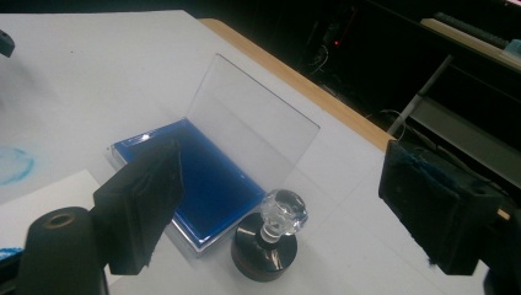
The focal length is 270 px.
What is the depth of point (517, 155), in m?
1.333
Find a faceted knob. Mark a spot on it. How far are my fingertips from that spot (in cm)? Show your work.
Where the fingertips would meet: at (281, 162), depth ~ 11.2 cm
Faceted knob: at (283, 207), depth ~ 18.3 cm
Ahead = object depth - fingertip depth = 18.3 - 11.2 = 7.1 cm
Right of the fingertips ~ 0.7 cm
Down from the fingertips ~ 3.5 cm
Distance = sqrt(ahead**2 + right**2 + down**2) = sqrt(7.1**2 + 0.7**2 + 3.5**2) = 7.9 cm
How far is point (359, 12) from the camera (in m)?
1.795
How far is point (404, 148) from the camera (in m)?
0.086
